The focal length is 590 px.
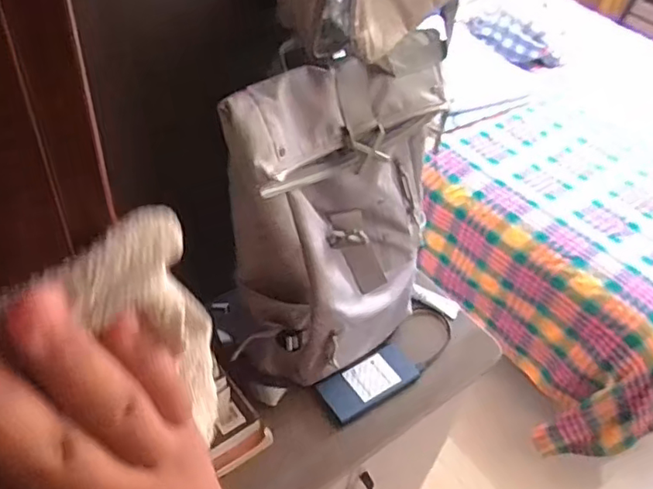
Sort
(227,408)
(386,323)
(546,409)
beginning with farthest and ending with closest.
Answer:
(546,409) → (386,323) → (227,408)

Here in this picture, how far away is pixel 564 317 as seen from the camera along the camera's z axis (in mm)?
1669

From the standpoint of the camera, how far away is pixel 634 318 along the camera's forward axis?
1.525 metres

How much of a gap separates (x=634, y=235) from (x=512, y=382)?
656 mm

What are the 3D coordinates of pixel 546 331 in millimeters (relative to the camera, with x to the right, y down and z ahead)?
(637, 253, 1746)

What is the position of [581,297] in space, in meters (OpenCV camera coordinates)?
(0.678, 0.141, 1.608)

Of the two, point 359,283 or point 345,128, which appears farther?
point 359,283

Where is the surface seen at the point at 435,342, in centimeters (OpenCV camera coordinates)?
(18.2, 16.4, 99.9)

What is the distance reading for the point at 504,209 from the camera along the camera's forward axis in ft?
6.011

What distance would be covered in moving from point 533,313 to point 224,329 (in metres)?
1.136

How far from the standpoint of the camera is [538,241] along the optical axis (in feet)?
5.764

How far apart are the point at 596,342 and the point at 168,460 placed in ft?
5.267

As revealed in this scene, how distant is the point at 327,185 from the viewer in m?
0.745

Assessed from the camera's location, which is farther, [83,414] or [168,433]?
[168,433]

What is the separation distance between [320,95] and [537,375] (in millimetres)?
1457

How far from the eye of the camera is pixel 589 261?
5.543 feet

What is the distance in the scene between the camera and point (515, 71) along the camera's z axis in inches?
108.59

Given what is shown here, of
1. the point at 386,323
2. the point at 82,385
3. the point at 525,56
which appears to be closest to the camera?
the point at 82,385

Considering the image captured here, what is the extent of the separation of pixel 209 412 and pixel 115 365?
5.85 inches

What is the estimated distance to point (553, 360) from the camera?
5.782 feet

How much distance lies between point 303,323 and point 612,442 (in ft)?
4.104

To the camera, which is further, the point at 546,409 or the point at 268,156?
the point at 546,409

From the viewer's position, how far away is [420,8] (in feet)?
2.239
